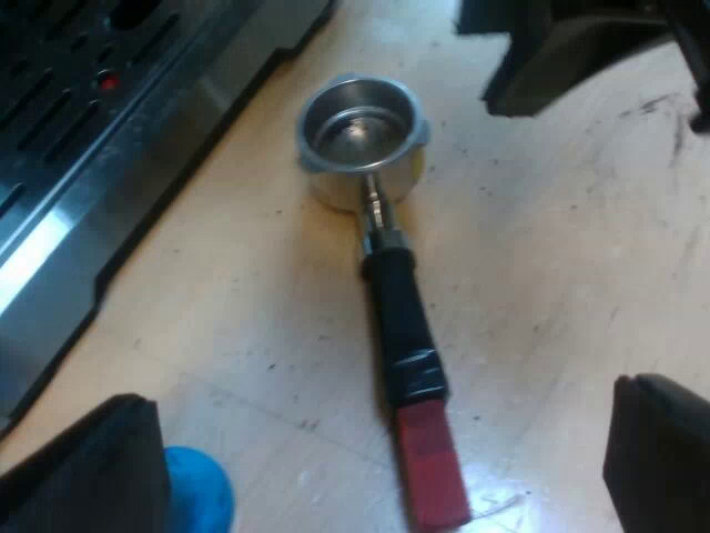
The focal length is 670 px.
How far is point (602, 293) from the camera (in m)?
0.315
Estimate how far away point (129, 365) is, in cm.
30.4
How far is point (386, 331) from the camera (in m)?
0.280
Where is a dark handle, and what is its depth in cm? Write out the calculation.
Location: (415, 378)
Edge pixels: (378, 331), (426, 321)
Size in the image = √((426 − 378)² + (331 − 321)²) = 49 px
Actual size ≈ 2.1 cm
Depth = focal length × actual size / size in the image = 670 × 2.1 / 49 = 28.7 cm
